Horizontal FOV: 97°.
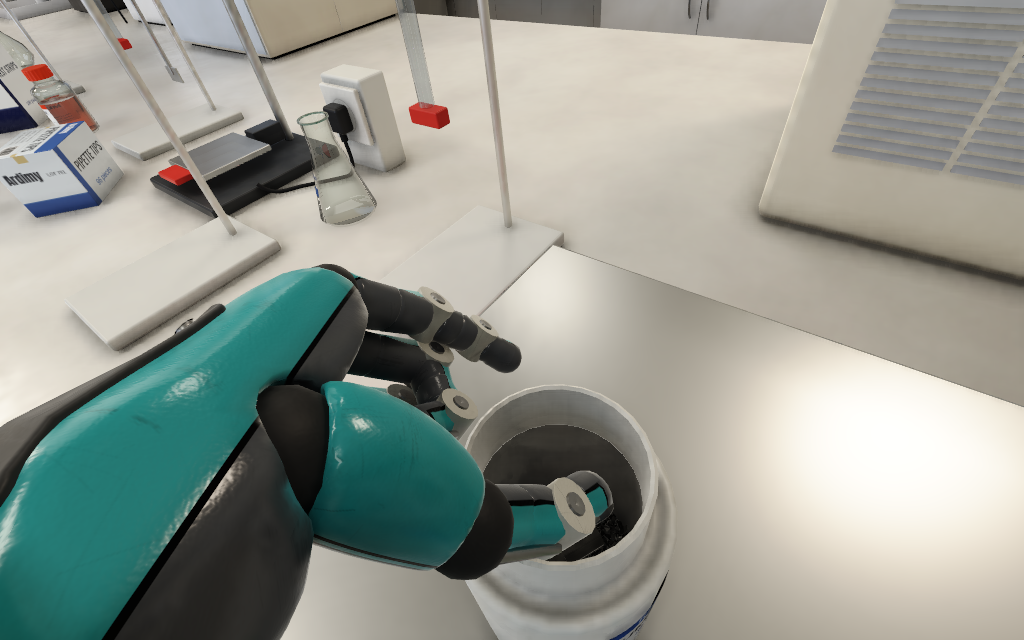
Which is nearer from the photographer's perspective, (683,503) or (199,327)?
(199,327)

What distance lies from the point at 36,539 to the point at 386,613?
198 mm

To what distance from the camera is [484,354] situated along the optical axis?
0.404 feet

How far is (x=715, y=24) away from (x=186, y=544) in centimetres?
260.2

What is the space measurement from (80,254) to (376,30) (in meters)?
1.168

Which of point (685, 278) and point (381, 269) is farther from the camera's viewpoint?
point (381, 269)

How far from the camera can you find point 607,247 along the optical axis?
0.566 meters

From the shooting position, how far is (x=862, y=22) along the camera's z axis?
41.1 cm

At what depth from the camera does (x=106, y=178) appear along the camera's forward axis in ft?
2.645

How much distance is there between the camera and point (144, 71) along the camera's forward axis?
137.2 centimetres

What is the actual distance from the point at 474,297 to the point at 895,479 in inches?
14.63

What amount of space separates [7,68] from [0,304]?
0.871 m

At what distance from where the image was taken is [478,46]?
123.2 centimetres

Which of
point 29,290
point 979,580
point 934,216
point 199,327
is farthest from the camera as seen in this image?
point 29,290

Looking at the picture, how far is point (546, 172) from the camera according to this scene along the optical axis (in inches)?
28.07

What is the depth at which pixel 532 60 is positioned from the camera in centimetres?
110.6

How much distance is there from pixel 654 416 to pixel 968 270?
475mm

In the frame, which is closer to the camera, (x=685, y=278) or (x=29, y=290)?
(x=685, y=278)

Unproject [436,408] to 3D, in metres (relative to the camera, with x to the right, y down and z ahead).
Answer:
(-0.016, 0.019, 0.096)

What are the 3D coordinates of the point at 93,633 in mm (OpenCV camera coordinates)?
(-31, 23, 33)

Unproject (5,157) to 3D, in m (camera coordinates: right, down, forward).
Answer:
(-0.773, -0.248, 0.697)

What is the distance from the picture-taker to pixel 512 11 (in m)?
3.247

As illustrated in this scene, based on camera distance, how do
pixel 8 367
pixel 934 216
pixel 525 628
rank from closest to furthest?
pixel 525 628 → pixel 934 216 → pixel 8 367
